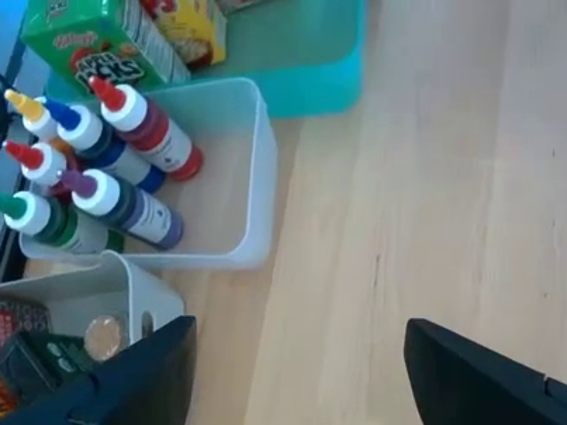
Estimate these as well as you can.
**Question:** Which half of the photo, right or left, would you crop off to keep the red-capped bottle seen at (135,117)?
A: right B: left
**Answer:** A

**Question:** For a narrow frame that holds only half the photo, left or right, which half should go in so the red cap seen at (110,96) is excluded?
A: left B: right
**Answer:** B

